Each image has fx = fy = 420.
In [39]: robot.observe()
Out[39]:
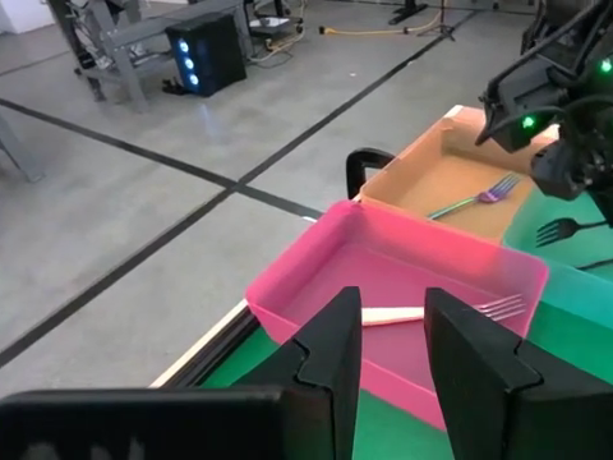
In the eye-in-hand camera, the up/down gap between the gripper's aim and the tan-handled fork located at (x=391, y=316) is eighteen centimetres down.
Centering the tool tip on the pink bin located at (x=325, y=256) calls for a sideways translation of five centimetres left.
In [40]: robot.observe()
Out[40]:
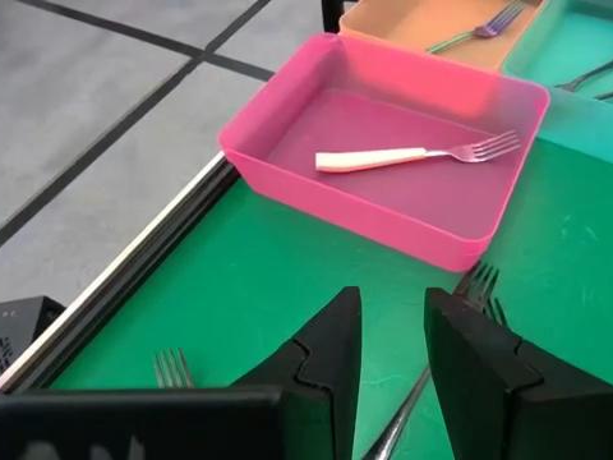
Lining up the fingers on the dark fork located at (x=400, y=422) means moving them two centimetres right and seventeen centimetres down.
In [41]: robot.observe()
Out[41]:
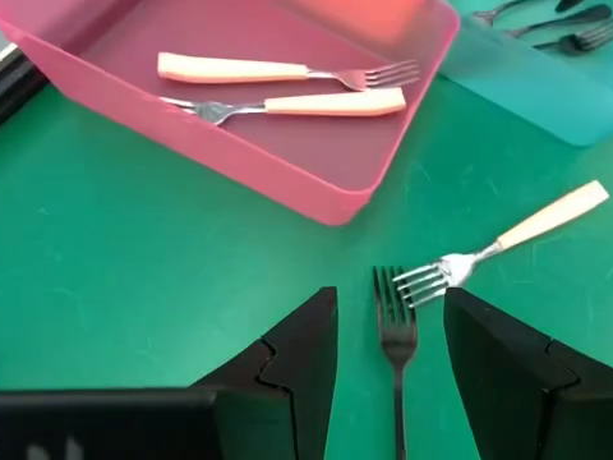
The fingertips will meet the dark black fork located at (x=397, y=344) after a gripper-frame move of two centimetres right, ten centimetres down and twelve centimetres forward.
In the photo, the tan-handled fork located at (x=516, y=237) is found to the right of the gripper.
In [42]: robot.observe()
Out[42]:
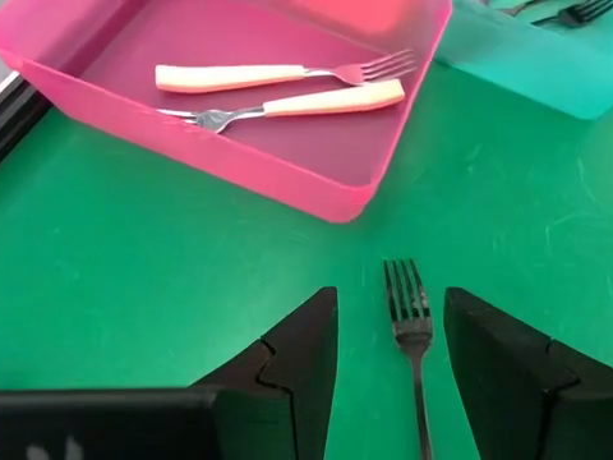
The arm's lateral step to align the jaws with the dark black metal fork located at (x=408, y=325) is two centimetres right.
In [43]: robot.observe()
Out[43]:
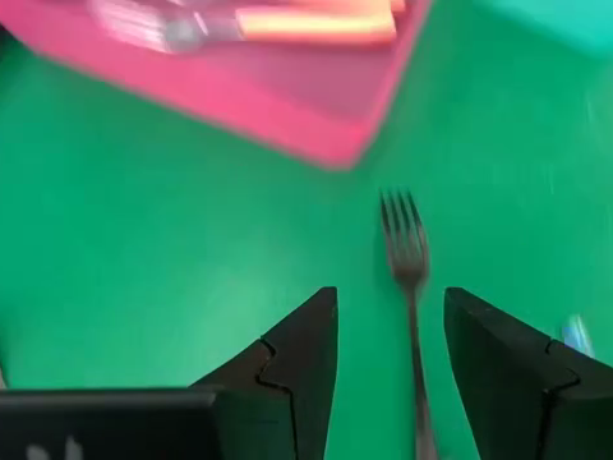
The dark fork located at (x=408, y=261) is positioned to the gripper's right.
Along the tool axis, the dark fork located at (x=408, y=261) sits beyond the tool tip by fourteen centimetres.
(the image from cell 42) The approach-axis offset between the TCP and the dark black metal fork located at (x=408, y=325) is thirteen centimetres.
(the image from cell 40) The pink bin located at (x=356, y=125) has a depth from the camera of forty-six centimetres.
